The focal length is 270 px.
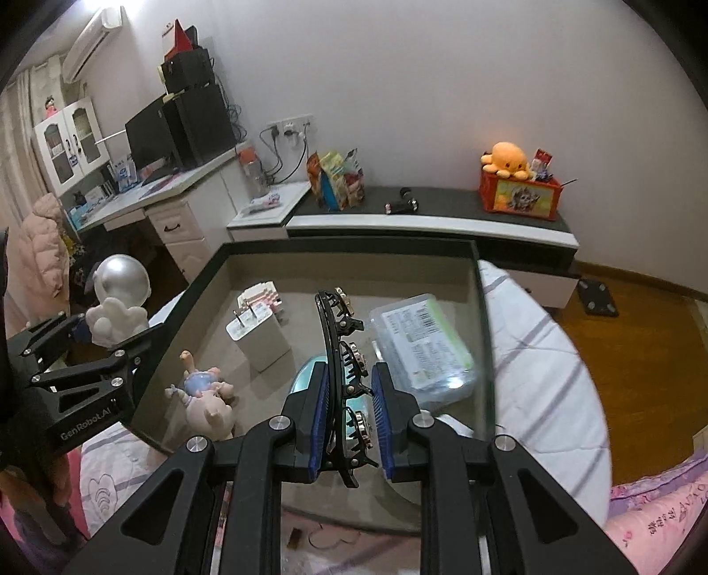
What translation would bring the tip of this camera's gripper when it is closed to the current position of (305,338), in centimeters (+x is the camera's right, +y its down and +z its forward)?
(-4.1, -0.4, 12.2)

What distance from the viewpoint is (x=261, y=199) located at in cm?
116.3

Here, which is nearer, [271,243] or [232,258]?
[271,243]

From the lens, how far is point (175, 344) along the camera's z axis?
0.751 ft

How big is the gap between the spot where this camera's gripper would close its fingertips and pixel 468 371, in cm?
9.0

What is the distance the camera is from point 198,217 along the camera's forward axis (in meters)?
0.95

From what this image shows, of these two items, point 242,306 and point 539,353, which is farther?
point 242,306

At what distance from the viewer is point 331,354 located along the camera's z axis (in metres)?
0.11

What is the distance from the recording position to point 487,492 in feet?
0.19

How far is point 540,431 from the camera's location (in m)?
0.15

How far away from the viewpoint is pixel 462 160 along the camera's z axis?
999mm

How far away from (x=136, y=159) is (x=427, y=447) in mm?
1958

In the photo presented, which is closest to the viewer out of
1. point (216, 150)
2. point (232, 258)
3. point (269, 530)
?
point (269, 530)

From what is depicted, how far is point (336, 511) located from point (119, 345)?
17.2 cm

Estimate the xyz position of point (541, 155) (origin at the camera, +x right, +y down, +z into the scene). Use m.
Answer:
(0.826, -0.632, 0.822)

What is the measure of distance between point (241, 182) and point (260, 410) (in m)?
1.25

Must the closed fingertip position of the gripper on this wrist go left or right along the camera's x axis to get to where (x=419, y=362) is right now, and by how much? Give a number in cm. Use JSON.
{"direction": "right", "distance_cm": 4.8}

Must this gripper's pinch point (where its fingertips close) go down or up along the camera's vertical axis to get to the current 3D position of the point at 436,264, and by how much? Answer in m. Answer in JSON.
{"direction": "up", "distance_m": 0.074}

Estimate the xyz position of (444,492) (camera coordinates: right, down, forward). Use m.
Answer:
(0.022, 0.045, 0.050)

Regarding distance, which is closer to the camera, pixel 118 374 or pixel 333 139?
pixel 118 374

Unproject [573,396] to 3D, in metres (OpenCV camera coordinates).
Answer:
(0.188, 0.079, 0.161)

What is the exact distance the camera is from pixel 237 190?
114.4cm

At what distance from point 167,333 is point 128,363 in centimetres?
11.8

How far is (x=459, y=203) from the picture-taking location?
3.262 ft

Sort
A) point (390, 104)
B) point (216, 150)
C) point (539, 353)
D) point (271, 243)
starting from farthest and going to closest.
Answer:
point (216, 150), point (390, 104), point (271, 243), point (539, 353)

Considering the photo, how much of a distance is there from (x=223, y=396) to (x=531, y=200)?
1139 mm

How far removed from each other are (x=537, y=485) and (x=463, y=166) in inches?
49.37
